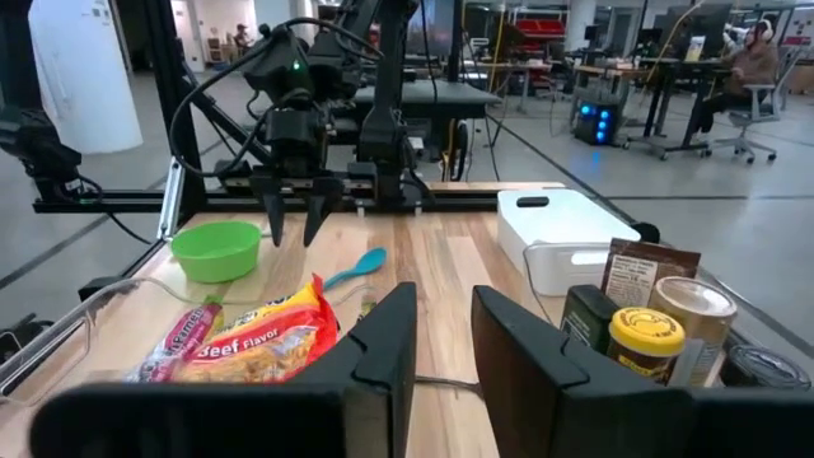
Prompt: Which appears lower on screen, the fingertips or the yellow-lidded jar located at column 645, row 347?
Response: In the picture, the yellow-lidded jar located at column 645, row 347 appears lower than the fingertips.

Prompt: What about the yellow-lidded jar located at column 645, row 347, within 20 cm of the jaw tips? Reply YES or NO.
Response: NO.

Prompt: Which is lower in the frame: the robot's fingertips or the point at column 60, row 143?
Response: In the frame, the robot's fingertips appear lower than the point at column 60, row 143.

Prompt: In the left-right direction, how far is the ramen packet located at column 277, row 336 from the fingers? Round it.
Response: I'd say 10 cm left.

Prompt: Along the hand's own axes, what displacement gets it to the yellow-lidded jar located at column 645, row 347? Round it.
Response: Move the gripper 16 cm right, 13 cm down and 15 cm forward.

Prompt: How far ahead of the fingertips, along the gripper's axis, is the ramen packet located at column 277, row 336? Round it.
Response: The ramen packet located at column 277, row 336 is 14 cm ahead.

